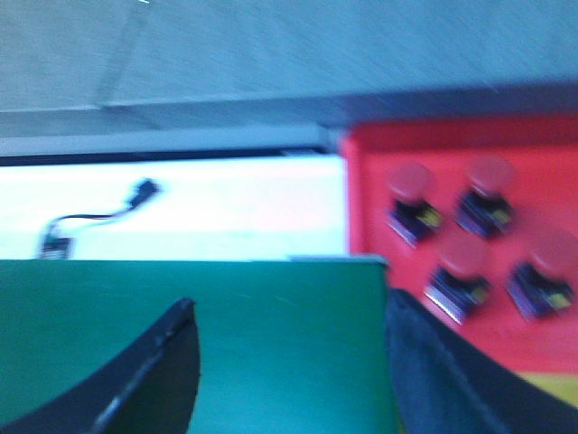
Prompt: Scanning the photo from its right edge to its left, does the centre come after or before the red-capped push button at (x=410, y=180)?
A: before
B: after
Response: B: after

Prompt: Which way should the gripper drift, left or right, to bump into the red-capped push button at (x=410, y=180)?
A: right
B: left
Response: A: right

